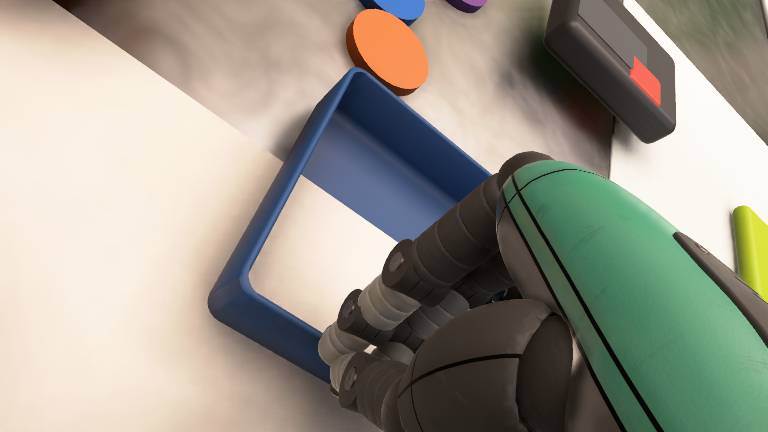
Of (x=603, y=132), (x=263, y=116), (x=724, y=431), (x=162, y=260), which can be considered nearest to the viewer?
(x=724, y=431)

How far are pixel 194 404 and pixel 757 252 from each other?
0.507 meters

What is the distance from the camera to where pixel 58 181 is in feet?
0.656

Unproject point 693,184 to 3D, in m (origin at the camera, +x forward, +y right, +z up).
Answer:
(0.527, 0.285, 0.029)

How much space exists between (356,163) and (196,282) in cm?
10.5

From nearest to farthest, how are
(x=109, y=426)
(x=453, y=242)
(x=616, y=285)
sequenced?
(x=616, y=285), (x=453, y=242), (x=109, y=426)

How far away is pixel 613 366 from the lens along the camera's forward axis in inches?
3.24

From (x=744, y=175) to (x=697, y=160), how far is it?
10.5cm

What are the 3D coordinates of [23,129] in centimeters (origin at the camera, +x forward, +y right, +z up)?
(20.0, -12.6, 3.0)

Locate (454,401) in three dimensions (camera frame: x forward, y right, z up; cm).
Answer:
(10.4, 1.3, -3.4)

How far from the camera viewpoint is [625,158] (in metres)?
0.466

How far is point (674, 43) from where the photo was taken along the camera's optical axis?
2.155ft

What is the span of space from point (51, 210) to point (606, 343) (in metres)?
0.184

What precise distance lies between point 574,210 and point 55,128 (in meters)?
0.185

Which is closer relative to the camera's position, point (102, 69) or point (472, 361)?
point (472, 361)

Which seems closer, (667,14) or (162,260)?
(162,260)

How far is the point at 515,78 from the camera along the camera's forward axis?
41.8 centimetres

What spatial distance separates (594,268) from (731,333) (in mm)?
22

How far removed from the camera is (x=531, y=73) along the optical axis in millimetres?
435

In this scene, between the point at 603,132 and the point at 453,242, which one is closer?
the point at 453,242

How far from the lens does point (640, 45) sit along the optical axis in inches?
18.18

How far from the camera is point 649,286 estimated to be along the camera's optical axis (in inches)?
3.52

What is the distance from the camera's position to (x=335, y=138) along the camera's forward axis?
11.22 inches
